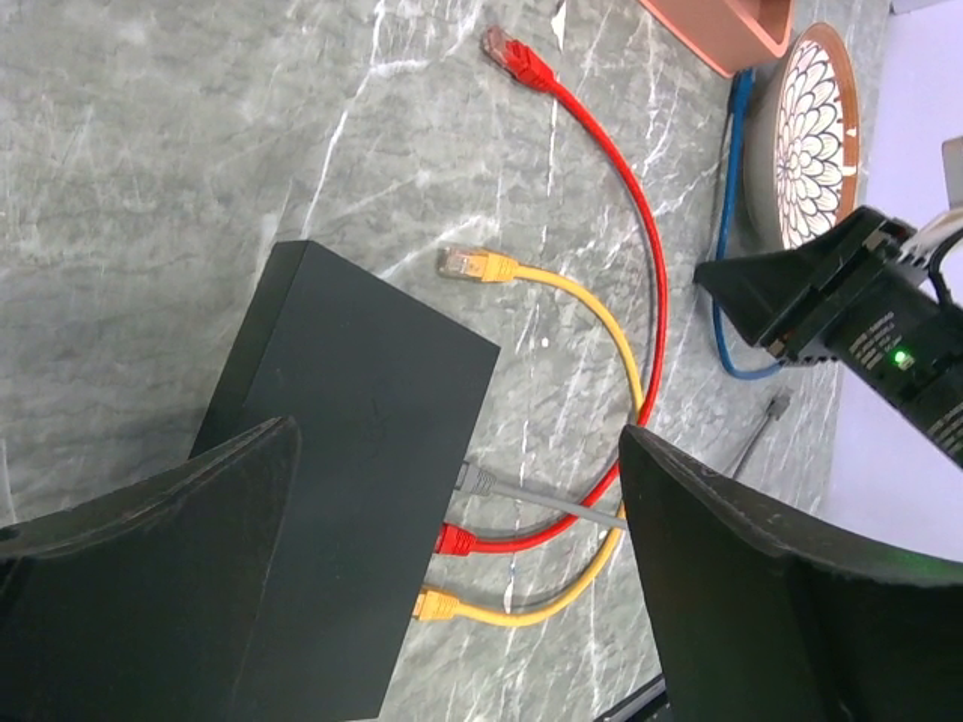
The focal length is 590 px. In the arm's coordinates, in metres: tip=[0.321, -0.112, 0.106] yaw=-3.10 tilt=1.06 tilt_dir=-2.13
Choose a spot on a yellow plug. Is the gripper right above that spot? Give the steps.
Yellow plug: at (479, 263)
Going straight down, the gripper lands at: (319, 404)
Gap right in the picture ≈ 0.086 m
Gap up in the picture ≈ 0.053 m
Picture right, in the arm's axes = (cos(yaw), sin(yaw)) = (cos(-3.10), sin(-3.10)) = (-0.999, -0.042)
Picture up, in the arm's axes = (-sin(yaw), cos(yaw)) = (0.042, -0.999)
Move = gap right × picture right + gap up × picture up = 0.086 × (-0.999, -0.042) + 0.053 × (0.042, -0.999) = (-0.084, -0.057) m
Target = tip + move = (0.321, -0.112) + (-0.084, -0.057) = (0.237, -0.169) m
Length of the move = √((-0.084)² + (-0.057)²) = 0.102 m
Lined up (within 0.02 m)? 0.102 ≥ 0.02, so no
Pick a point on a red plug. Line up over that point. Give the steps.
Red plug: at (503, 48)
Going straight down, the gripper lands at: (319, 404)
Gap right in the picture ≈ 0.103 m
Gap up in the picture ≈ 0.153 m
Picture right, in the arm's axes = (cos(yaw), sin(yaw)) = (cos(-3.10), sin(-3.10)) = (-0.999, -0.042)
Picture up, in the arm's axes = (-sin(yaw), cos(yaw)) = (0.042, -0.999)
Move = gap right × picture right + gap up × picture up = 0.103 × (-0.999, -0.042) + 0.153 × (0.042, -0.999) = (-0.096, -0.157) m
Target = tip + move = (0.321, -0.112) + (-0.096, -0.157) = (0.225, -0.269) m
Length of the move = √((-0.096)² + (-0.157)²) = 0.184 m
Lined up already (within 0.02 m)? 0.184 ≥ 0.02, so no
